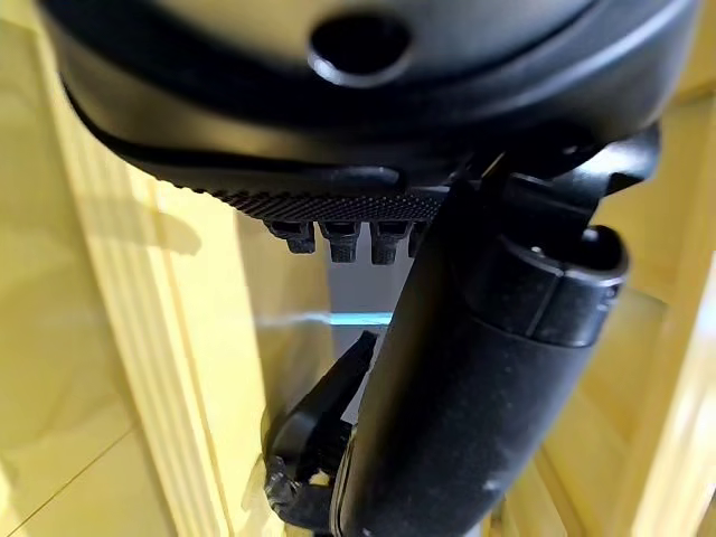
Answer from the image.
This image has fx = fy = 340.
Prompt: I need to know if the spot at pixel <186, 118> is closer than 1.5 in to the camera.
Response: no

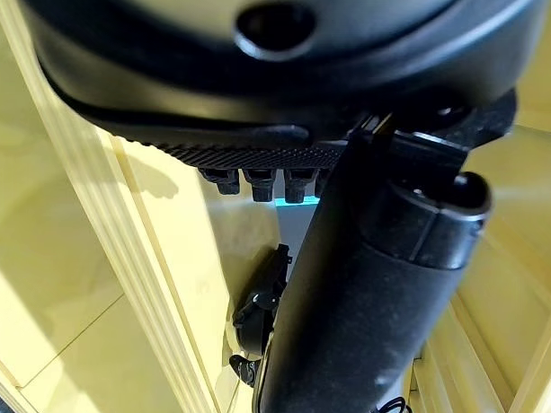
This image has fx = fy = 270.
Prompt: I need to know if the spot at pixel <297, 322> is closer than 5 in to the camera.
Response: yes

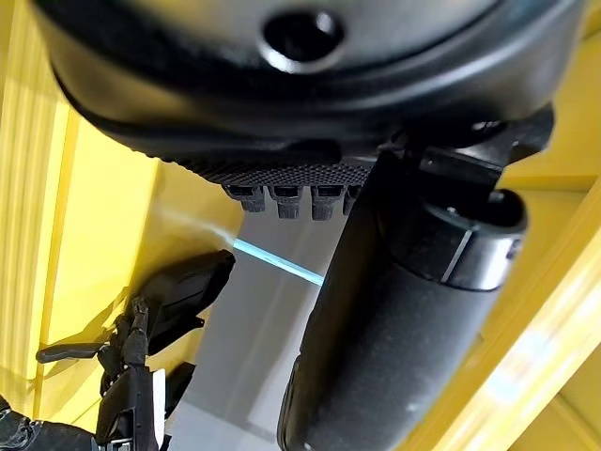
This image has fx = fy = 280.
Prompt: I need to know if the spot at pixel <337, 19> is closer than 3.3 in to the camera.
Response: yes

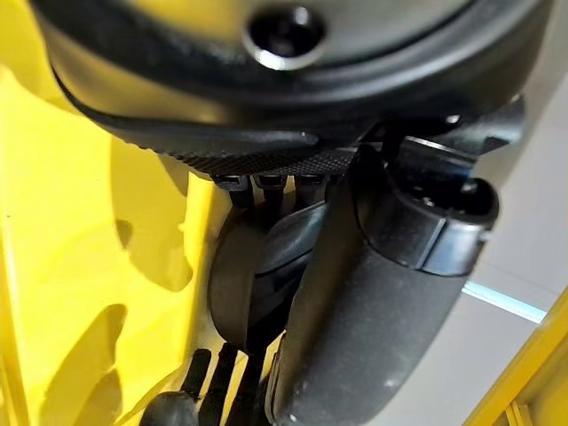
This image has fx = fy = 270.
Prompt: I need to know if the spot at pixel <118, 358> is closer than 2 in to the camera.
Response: no

